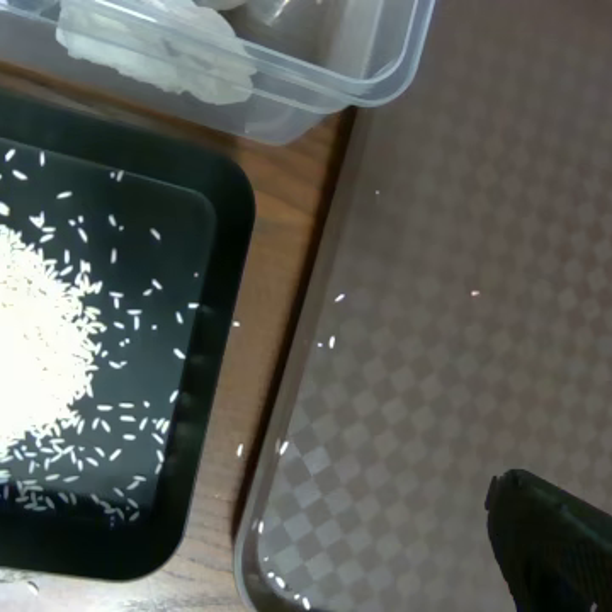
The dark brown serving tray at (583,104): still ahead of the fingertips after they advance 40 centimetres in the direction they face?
Nope.
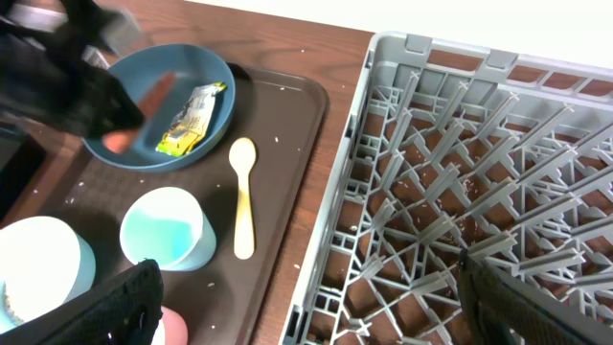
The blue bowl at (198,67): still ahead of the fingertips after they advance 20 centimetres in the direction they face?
Yep.
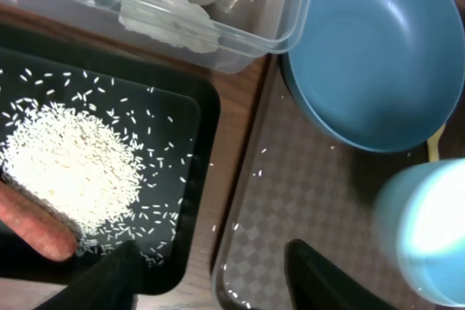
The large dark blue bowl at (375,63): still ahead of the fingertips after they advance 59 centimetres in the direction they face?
Nope.
